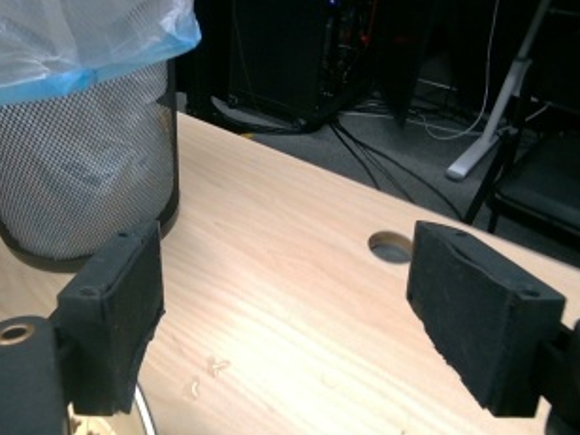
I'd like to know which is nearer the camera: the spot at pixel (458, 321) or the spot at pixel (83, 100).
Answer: spot at pixel (458, 321)
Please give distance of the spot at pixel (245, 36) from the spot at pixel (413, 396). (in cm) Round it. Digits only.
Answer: 173
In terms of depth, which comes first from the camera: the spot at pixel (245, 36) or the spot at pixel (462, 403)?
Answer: spot at pixel (462, 403)
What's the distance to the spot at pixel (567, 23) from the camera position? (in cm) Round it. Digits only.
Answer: 158
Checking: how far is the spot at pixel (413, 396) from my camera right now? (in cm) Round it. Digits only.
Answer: 31
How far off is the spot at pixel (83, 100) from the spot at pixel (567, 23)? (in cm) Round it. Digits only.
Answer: 183
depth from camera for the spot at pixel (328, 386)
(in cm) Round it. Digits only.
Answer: 31
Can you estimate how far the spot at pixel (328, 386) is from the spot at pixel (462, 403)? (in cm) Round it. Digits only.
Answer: 10
